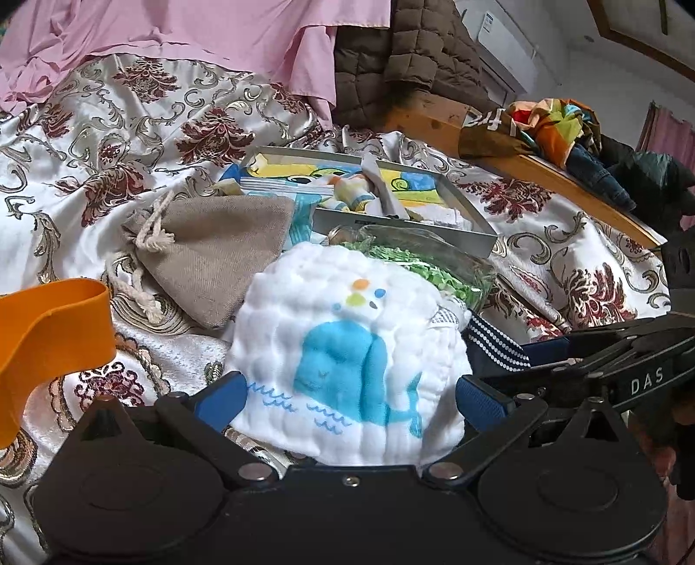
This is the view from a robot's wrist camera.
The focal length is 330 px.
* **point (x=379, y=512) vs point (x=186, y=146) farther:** point (x=186, y=146)
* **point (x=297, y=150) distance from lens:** 53.4 cm
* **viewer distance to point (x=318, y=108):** 77.1 cm
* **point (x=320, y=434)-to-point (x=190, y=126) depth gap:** 32.9 cm
